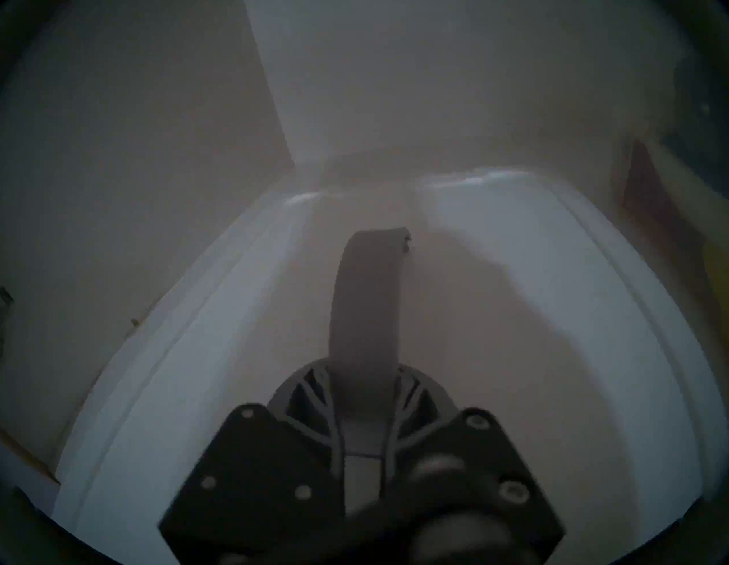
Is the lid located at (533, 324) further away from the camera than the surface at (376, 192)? no
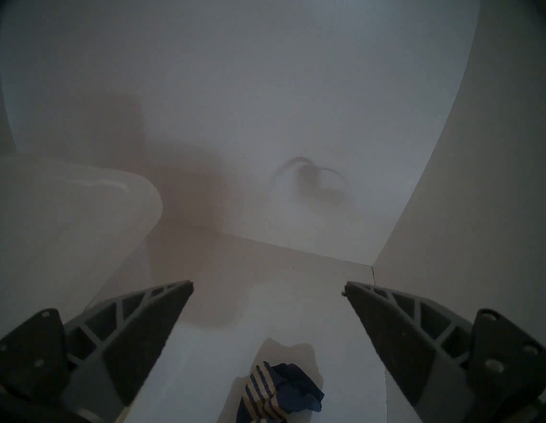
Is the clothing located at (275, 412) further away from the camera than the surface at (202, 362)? no
